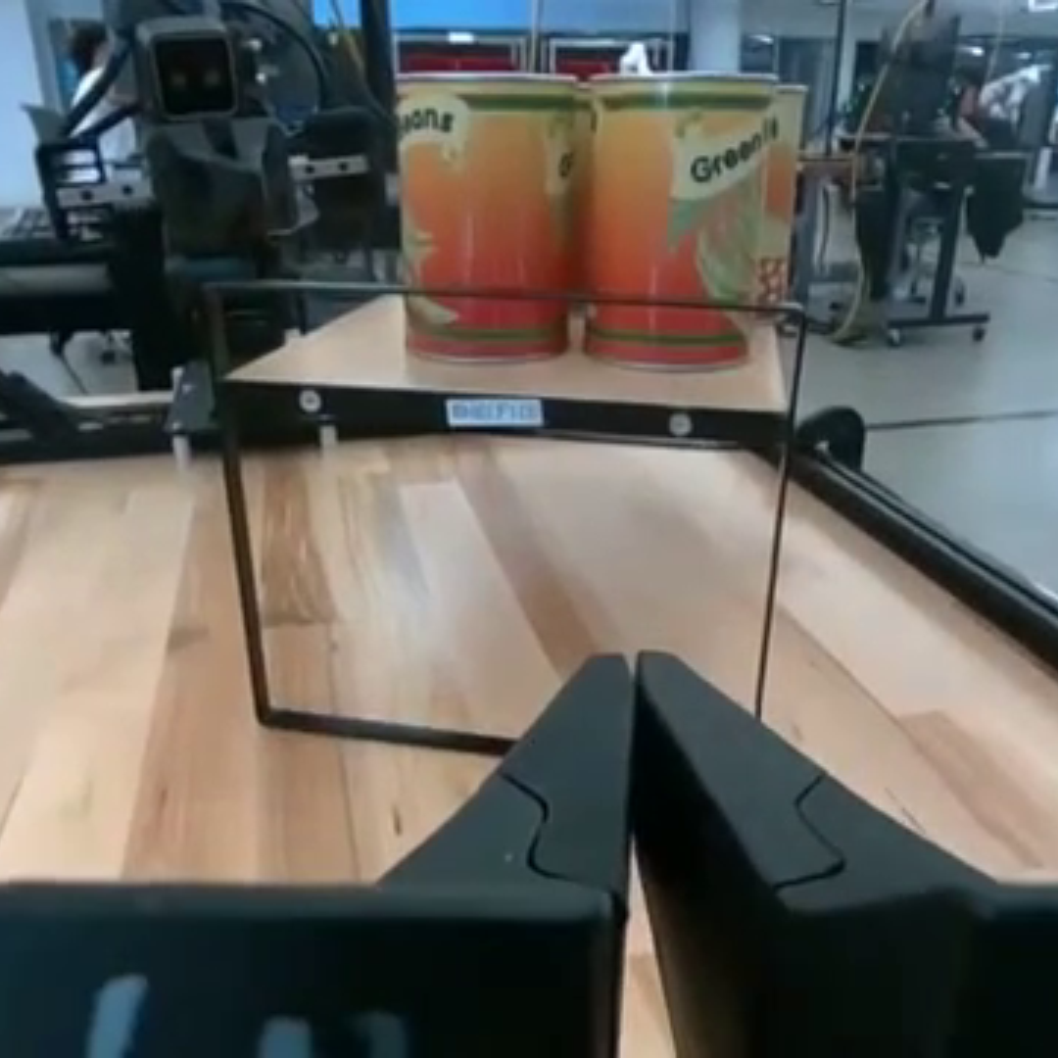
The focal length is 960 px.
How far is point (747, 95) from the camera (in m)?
0.33
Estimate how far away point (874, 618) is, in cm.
49.1
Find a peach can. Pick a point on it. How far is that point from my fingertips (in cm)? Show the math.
Where the fingertips would meet: at (628, 698), depth ≈ 10.9 cm
Peach can: at (783, 224), depth ≈ 34.9 cm
Forward = object depth − fingertip depth = 34.9 − 10.9 = 24.0 cm
Right of the fingertips ≈ 8.0 cm
Down from the fingertips ≈ -13.2 cm
Distance = √(forward² + right² + down²) = √(24.0² + 8.0² + (-13.2)²) = 28.5 cm
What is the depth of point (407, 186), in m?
0.36
